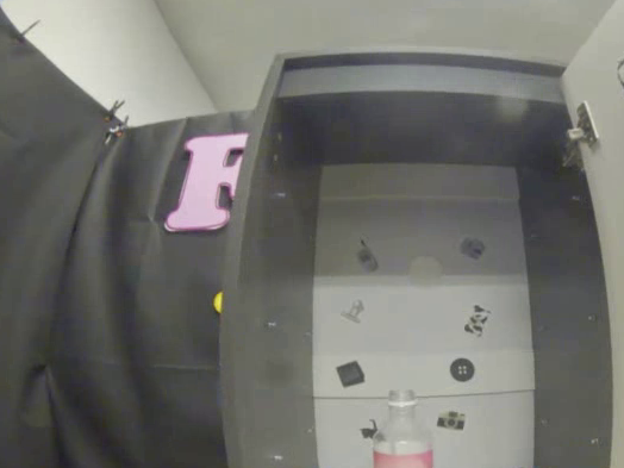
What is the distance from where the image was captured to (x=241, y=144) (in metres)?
1.095

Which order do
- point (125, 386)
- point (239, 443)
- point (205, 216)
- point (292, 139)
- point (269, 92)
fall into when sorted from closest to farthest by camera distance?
point (239, 443), point (269, 92), point (292, 139), point (125, 386), point (205, 216)

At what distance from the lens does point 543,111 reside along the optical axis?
43.7cm

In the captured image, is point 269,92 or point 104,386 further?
point 104,386

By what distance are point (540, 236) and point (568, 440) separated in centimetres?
37.0

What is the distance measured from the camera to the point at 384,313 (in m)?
0.624

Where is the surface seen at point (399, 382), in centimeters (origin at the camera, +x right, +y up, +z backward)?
(13.5, -27.7, -56.9)

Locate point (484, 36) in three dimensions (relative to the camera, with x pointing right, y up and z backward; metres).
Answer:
(0.868, 1.363, -1.796)

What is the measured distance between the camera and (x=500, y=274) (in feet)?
1.989

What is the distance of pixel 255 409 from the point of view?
1.129 feet

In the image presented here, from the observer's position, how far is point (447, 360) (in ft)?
1.857

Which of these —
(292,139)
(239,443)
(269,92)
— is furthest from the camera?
(292,139)

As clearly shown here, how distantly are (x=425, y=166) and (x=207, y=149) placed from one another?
67.5cm

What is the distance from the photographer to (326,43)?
213.8 centimetres

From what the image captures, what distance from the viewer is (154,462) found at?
0.729 metres

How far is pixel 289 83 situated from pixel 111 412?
0.910 m

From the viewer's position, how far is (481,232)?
0.648 meters

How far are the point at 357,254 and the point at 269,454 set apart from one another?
16.67 inches

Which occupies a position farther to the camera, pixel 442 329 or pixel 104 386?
pixel 104 386

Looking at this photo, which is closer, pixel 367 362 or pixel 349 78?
pixel 349 78

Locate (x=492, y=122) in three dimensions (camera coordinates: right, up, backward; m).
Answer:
(0.254, 0.200, -0.504)

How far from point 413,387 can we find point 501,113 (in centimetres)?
50.8

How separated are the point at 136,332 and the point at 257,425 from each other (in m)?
0.657
